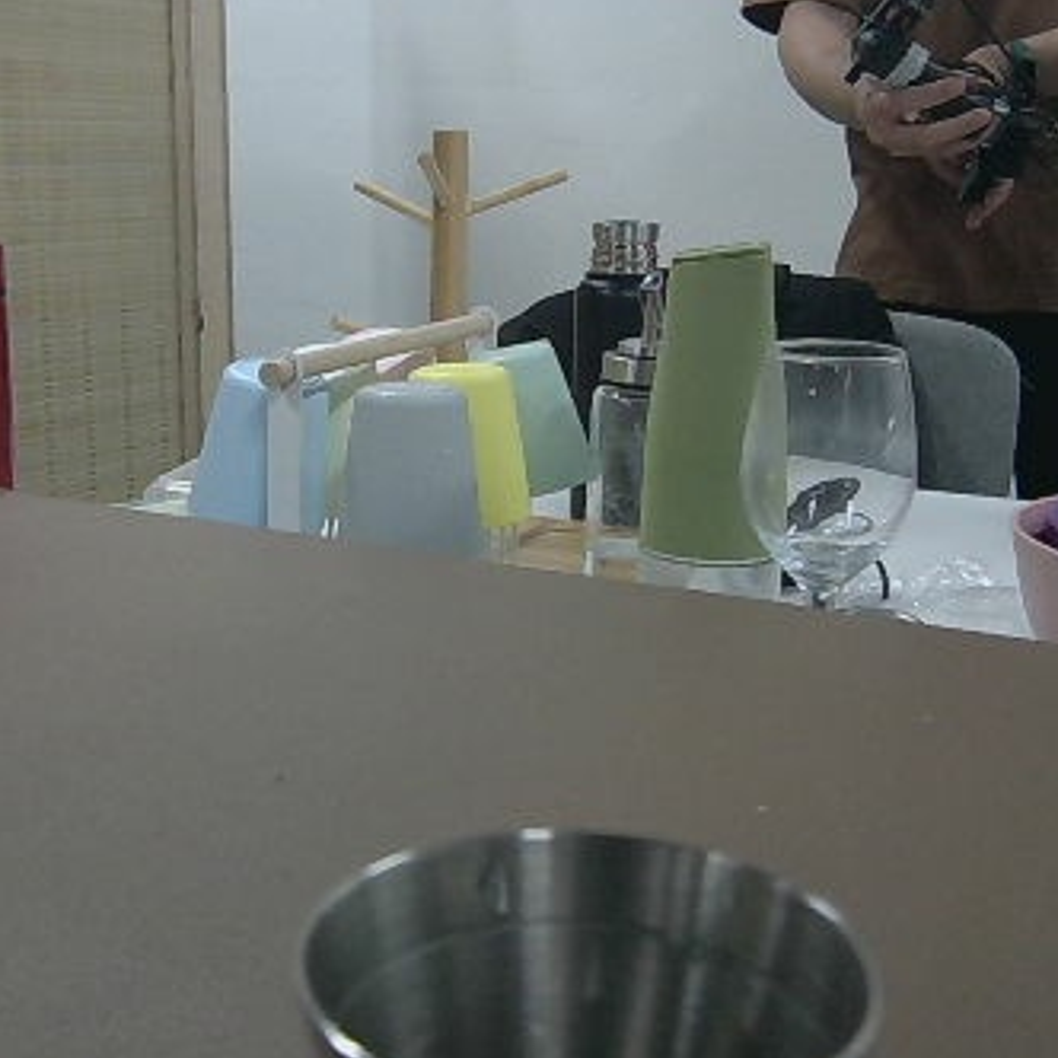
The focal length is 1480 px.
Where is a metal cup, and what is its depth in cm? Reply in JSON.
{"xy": [556, 1011], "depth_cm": 15.5}
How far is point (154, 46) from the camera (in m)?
1.917
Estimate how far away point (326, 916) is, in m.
0.142
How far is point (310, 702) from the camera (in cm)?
48.3
